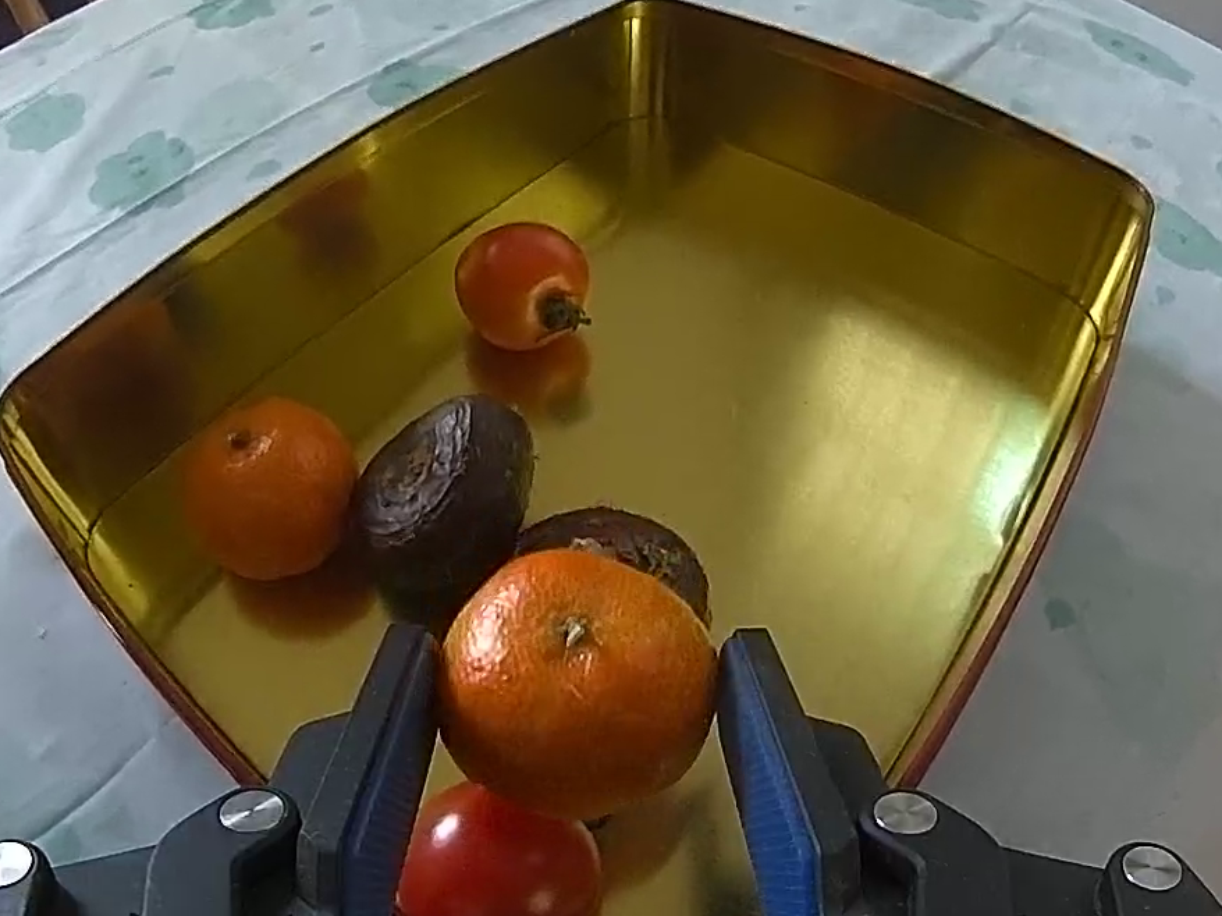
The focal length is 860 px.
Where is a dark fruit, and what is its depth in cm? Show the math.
Pixel: (557, 528)
Edges: (540, 521), (707, 582)
Span in pixels = √((707 − 540)² + (582 − 521)²) = 178 px
Real span ≈ 3.2 cm
Distance = focal length × real span ÷ span in pixels = 860 × 3.2 ÷ 178 = 15.5 cm
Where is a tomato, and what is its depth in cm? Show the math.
Pixel: (526, 277)
Edges: (455, 286), (589, 286)
Span in pixels = 589 − 455 = 134 px
Real span ≈ 3.2 cm
Distance = focal length × real span ÷ span in pixels = 860 × 3.2 ÷ 134 = 20.5 cm
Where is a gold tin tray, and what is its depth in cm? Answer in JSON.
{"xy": [859, 290], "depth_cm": 22.4}
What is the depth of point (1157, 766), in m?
0.134
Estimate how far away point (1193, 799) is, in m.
0.128
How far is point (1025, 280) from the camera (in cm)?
22.4
